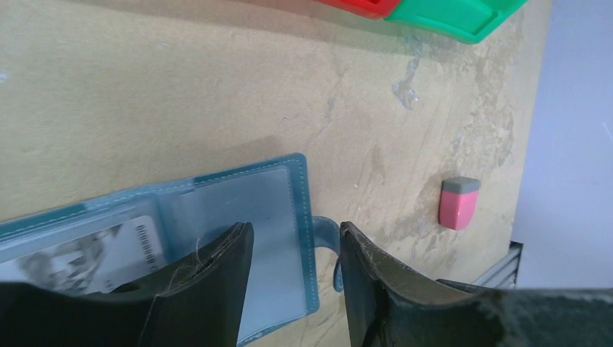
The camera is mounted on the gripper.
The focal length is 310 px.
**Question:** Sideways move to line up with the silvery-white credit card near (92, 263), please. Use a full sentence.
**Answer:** I need to move sideways to line up with the silvery-white credit card near (92, 263), and the move is 7.4 centimeters to the left.

